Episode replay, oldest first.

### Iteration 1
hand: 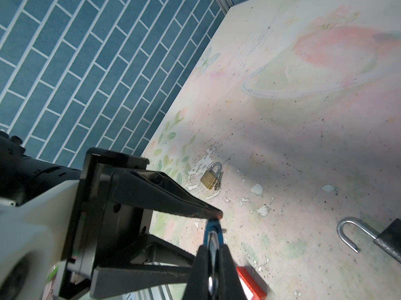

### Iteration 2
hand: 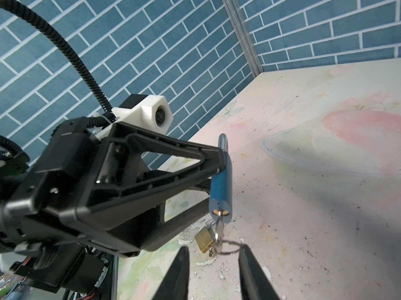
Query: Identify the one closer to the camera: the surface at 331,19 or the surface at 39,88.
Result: The surface at 331,19, by the look of it.
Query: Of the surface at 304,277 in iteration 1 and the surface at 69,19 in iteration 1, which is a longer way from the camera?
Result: The surface at 69,19 in iteration 1 is deeper.
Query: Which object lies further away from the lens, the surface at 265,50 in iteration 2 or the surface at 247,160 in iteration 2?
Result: The surface at 265,50 in iteration 2 sits farther back.
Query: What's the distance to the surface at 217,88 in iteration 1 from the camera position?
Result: Estimated at 48.3 centimetres.
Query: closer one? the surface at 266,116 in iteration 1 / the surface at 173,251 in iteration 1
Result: The surface at 173,251 in iteration 1 is nearer the lens.
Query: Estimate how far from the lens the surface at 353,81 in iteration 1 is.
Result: It's about 24.1 centimetres away.
